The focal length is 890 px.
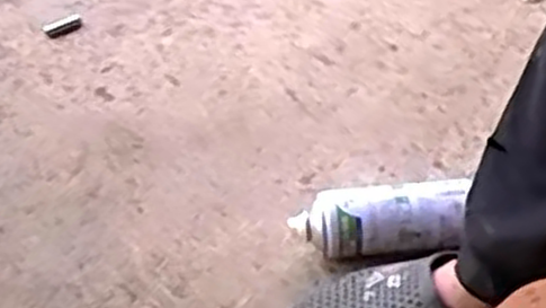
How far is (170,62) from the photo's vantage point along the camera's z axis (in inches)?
43.81

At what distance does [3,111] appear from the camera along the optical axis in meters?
1.049

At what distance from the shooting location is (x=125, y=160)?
99.6cm

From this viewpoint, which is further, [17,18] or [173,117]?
[17,18]

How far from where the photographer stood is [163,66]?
110.9 centimetres

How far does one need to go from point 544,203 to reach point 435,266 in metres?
0.153

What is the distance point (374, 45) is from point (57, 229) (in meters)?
0.446

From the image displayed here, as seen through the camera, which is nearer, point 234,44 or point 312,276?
point 312,276

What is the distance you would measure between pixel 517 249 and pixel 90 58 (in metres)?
0.628

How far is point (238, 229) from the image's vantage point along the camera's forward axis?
36.02 inches

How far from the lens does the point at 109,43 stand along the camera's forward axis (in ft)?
3.735

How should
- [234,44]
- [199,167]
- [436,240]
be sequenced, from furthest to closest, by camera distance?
1. [234,44]
2. [199,167]
3. [436,240]

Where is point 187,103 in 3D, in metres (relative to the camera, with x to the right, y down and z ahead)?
(-0.100, -0.060, 1.059)

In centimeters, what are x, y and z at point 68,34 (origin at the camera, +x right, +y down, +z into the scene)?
(-25.9, -15.2, 115.2)

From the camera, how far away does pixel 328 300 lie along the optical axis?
79.8 centimetres

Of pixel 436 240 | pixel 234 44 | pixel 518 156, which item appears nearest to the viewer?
pixel 518 156

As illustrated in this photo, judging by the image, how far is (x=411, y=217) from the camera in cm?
84.9

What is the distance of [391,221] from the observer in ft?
2.772

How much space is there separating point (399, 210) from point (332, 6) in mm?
420

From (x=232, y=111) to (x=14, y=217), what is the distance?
26.7cm

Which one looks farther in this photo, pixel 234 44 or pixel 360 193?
pixel 234 44

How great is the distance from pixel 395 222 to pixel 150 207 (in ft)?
0.867

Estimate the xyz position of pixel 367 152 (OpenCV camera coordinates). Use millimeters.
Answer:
(105, -1, 983)
